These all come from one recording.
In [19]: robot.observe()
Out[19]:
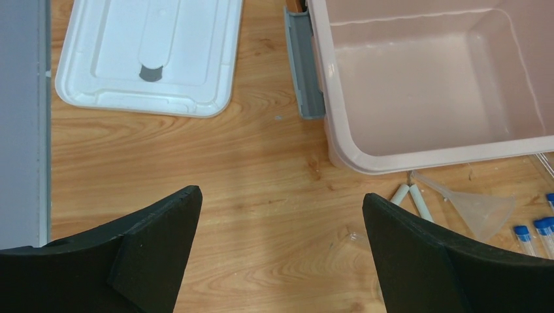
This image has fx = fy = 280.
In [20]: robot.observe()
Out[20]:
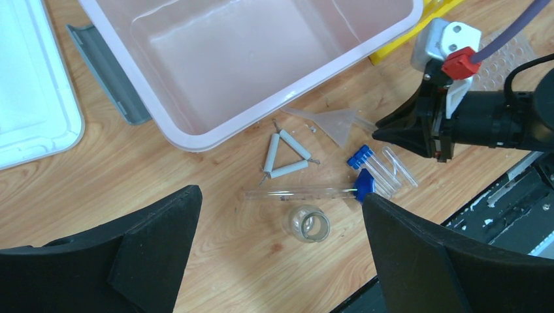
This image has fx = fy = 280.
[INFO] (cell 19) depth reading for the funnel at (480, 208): 14 in
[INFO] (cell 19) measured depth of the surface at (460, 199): 14 in
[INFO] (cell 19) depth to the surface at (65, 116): 14 in
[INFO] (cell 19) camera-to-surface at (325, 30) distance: 9 in
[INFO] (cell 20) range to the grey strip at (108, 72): 10 in
